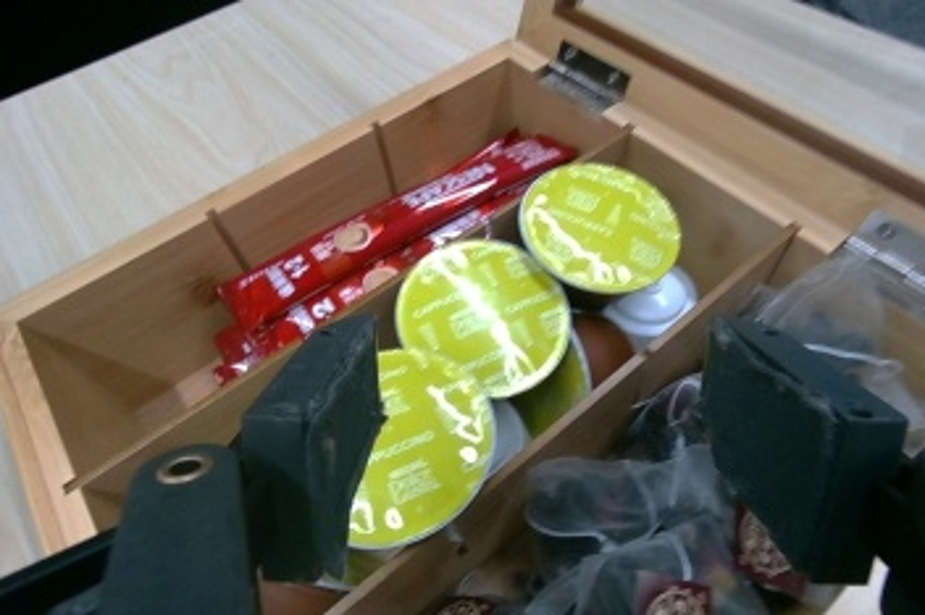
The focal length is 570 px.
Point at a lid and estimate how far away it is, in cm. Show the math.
Location: (434, 442)
Endpoints: (411, 539), (444, 358)
Apparent size = √((444 - 411)² + (539 - 358)²) = 184 px
True size ≈ 4.7 cm
Distance = focal length · true size / apparent size = 570 · 4.7 / 184 = 14.6 cm
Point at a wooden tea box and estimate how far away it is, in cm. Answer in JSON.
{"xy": [776, 180], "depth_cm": 19.0}
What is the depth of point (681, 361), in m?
0.176
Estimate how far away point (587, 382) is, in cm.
17.4
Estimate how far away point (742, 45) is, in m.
0.369
